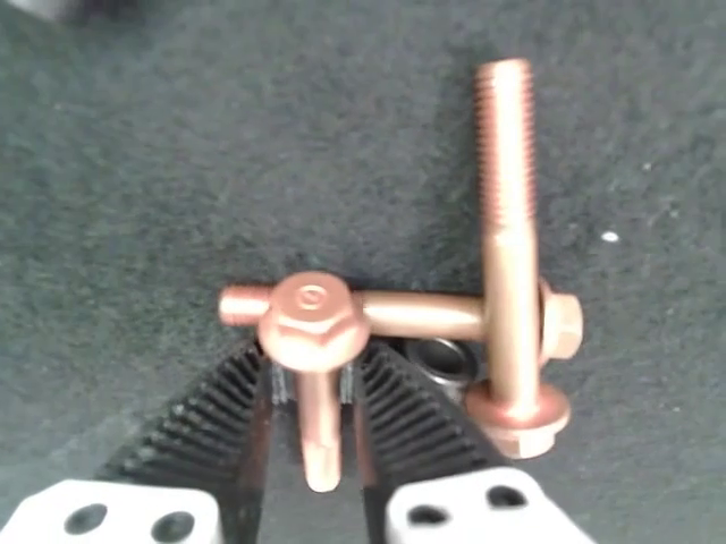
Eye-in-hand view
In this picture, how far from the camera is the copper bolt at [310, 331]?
approx. 9.6 centimeters

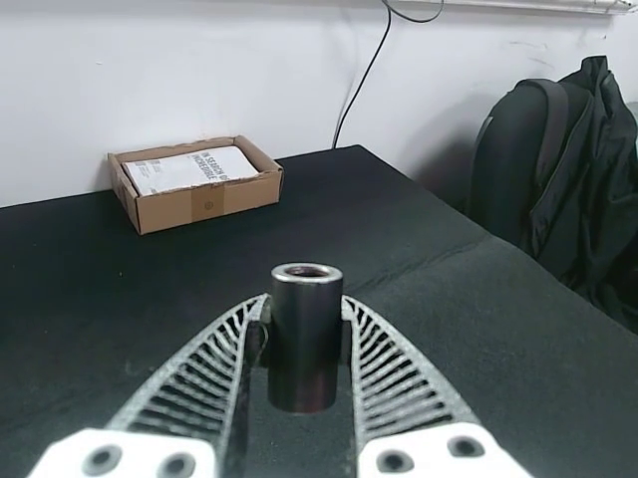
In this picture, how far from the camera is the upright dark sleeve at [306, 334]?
approx. 12.1 centimeters

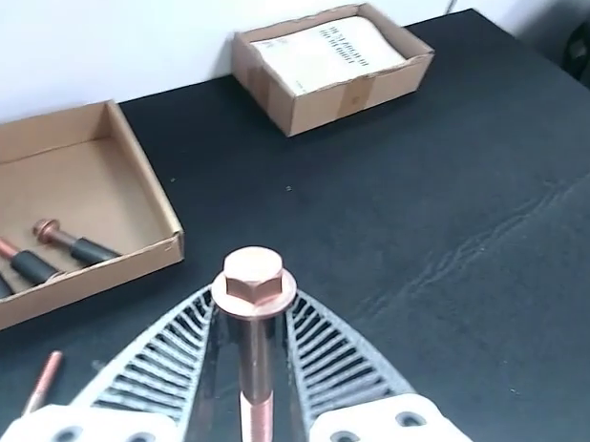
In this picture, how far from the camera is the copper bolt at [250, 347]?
approx. 12.6 centimeters

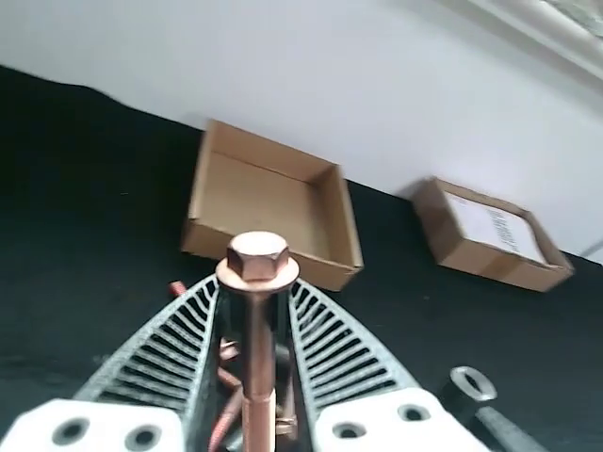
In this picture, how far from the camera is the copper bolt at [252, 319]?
approx. 12.0 centimeters

